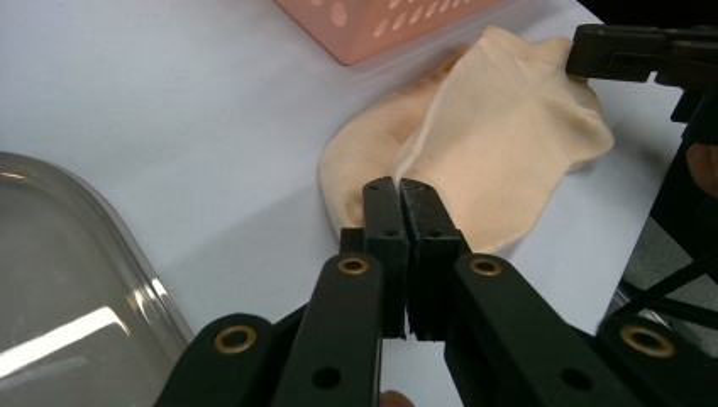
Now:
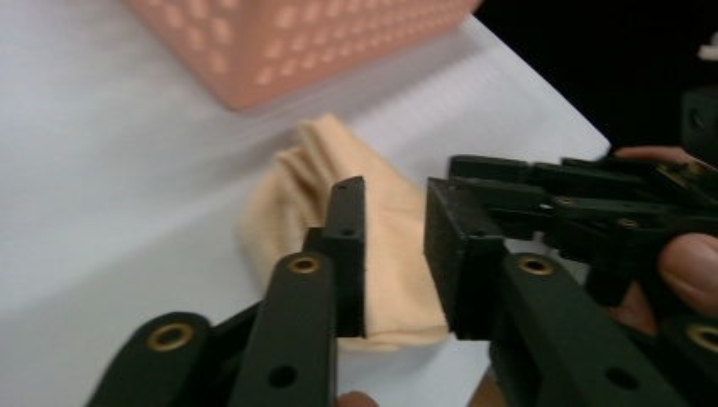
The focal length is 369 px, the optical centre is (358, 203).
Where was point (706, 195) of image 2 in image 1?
out of view
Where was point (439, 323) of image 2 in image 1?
hidden
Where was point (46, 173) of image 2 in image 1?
[203, 118]
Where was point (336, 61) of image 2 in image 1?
[434, 18]
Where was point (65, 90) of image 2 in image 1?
[204, 45]
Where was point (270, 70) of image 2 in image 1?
[385, 22]
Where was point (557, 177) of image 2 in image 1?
moved
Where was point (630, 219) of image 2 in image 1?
moved
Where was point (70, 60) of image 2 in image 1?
[203, 18]
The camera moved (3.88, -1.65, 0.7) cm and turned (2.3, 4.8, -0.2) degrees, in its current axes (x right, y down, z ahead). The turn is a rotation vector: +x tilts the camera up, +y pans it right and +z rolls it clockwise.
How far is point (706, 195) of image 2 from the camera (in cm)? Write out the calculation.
Same point in image 1: out of view, so can't triangulate
Estimated depth ≈ 14.8 cm
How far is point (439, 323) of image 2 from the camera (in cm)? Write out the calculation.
Same point in image 1: hidden, so can't triangulate
Estimated depth ≈ 14.9 cm
